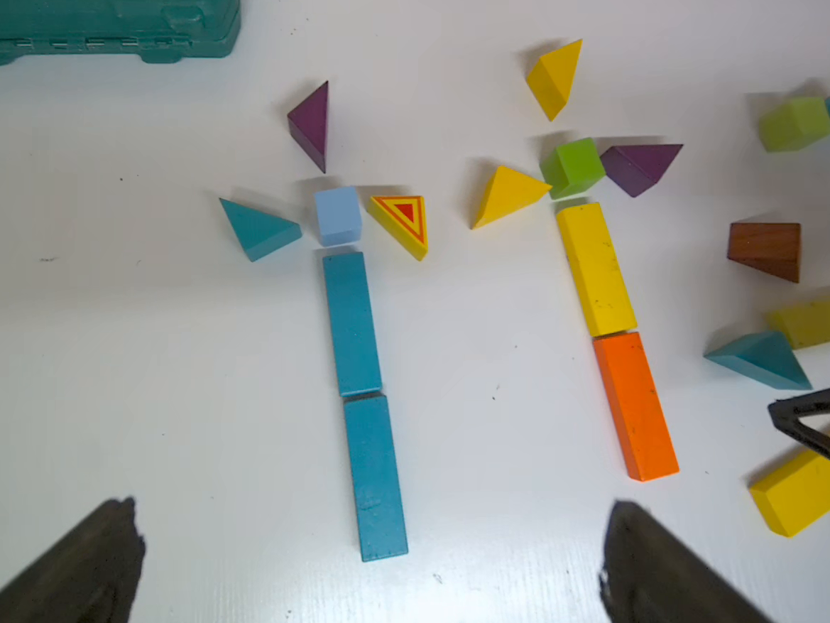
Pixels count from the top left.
The approach depth from the fingertips to the orange bar at (637, 408) is about eighteen centimetres.
The gap from the gripper tips to the yellow bar at (594, 277) is around thirty centimetres.
The gripper's remaining advance to be level with the red-marked yellow wedge at (402, 224) is twenty-four centimetres.
From the end effector fingertips to the green cube at (573, 167) it is thirty-one centimetres.
The planar move that aligns the end effector with the purple wedge at (310, 124) is four centimetres left and one centimetre up.
Projected onto the approach axis, the distance from the fingertips to the teal wedge at (260, 231) comes to twenty-three centimetres.
The TCP must translate sideways to align with the pale blue cube at (339, 217), by two centimetres left.
